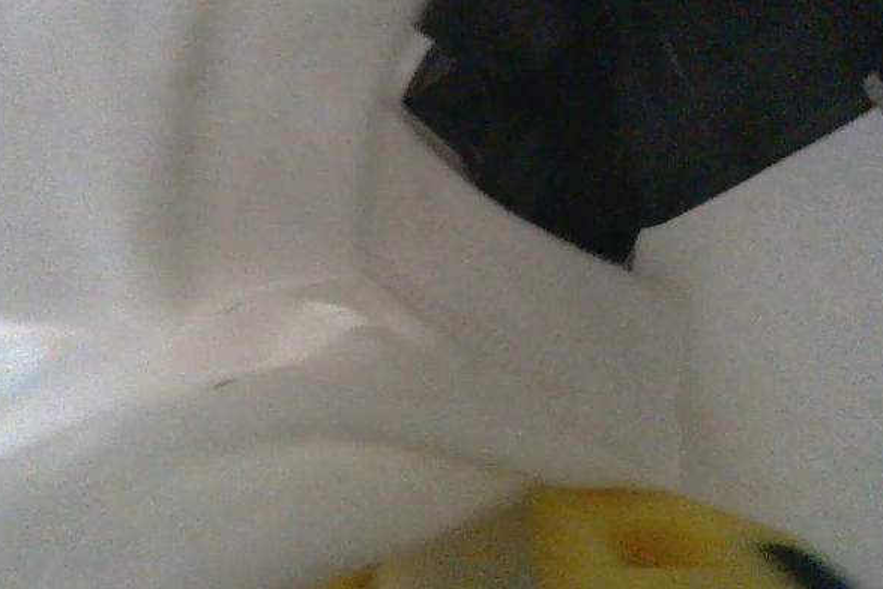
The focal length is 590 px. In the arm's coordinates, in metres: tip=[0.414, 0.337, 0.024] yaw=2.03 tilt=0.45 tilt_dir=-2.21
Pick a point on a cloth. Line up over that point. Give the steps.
Cloth: at (195, 205)
Where the gripper would land: (454, 475)
Error right in the image: about -0.044 m
Error up in the image: about 0.043 m
Image right, in the arm's axes = (cos(yaw), sin(yaw)) = (cos(2.03), sin(2.03)) = (-0.443, 0.896)
Image up, in the arm's axes = (-sin(yaw), cos(yaw)) = (-0.896, -0.443)
Move = error right * image right + error up * image up = -0.044 * (-0.443, 0.896) + 0.043 * (-0.896, -0.443) = (-0.019, -0.058) m
Target = tip + move = (0.414, 0.337) + (-0.019, -0.058) = (0.395, 0.279) m
Length of the move = sqrt((-0.019)^2 + (-0.058)^2) = 0.061 m
Already lined up (within 0.02 m)? 0.061 >= 0.02, so no
